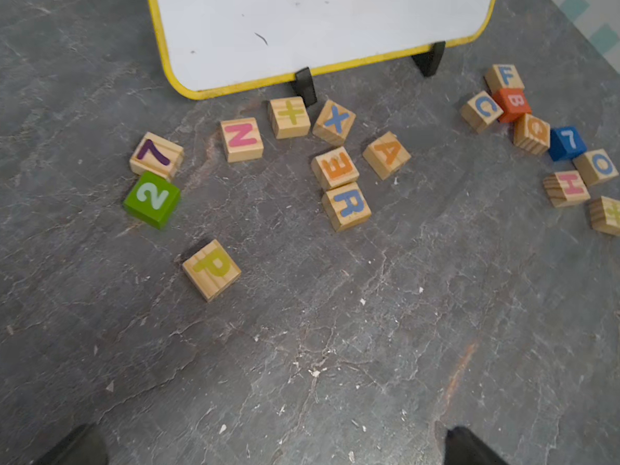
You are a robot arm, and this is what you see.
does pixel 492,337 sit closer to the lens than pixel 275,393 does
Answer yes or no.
No.
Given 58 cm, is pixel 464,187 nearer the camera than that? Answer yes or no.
Yes.
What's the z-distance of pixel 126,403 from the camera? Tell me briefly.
20.4 cm.
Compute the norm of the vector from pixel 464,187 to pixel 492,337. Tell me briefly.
About 13.1 cm.
